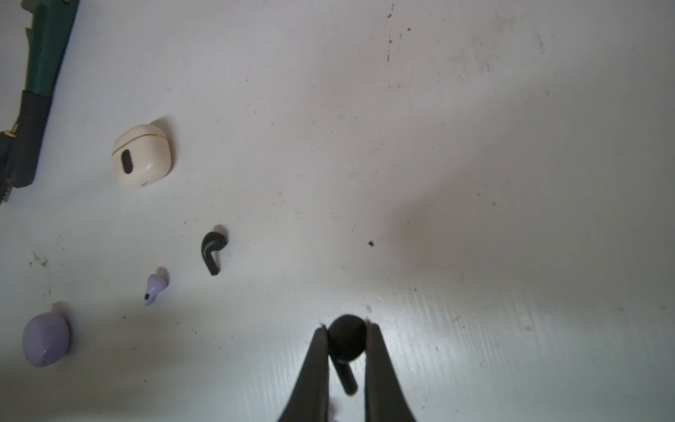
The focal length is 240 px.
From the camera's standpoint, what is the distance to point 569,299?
120mm

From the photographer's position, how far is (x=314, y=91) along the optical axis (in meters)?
0.169

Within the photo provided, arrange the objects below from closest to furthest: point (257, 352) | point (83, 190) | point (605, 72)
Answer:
point (605, 72) < point (257, 352) < point (83, 190)

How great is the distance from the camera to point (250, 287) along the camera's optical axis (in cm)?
18.0

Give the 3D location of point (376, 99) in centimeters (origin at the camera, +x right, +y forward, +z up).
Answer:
(2.0, 15.5, 6.4)

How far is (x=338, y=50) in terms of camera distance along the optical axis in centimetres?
16.5

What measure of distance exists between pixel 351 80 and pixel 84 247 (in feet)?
1.033

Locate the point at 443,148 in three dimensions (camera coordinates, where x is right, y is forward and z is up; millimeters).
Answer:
(58, 141, 31)

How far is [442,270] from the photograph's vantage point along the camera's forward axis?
139 mm

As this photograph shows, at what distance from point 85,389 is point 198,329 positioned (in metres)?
0.167

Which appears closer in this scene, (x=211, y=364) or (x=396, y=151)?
(x=396, y=151)

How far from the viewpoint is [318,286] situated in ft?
0.535

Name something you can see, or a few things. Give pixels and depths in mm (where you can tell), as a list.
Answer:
- black earbud [210,247]: 181 mm
- lavender case [45,339]
- shut cream case [143,155]: 193 mm

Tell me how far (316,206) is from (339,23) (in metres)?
0.120

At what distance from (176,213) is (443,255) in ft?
0.717

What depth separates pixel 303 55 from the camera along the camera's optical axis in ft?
0.568

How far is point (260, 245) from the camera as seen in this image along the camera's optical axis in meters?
0.179

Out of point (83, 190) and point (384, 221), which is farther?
point (83, 190)
